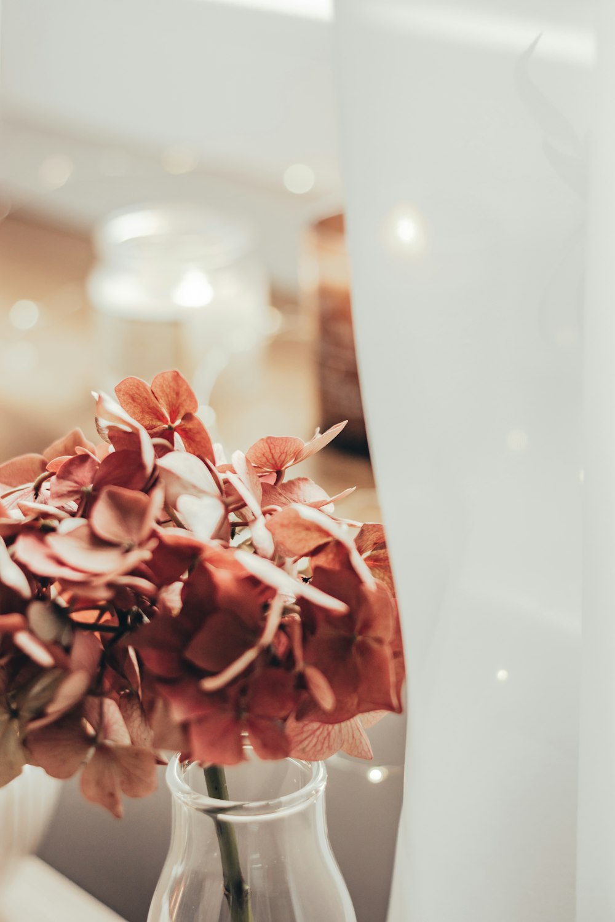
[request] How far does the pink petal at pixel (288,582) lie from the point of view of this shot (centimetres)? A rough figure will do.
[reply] Roughly 38 centimetres.
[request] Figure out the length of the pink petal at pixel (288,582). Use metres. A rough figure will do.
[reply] Looks like 0.03 metres.
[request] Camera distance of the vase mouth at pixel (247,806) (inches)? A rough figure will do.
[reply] 16 inches.
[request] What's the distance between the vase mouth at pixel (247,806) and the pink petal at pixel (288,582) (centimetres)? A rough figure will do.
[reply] 8 centimetres
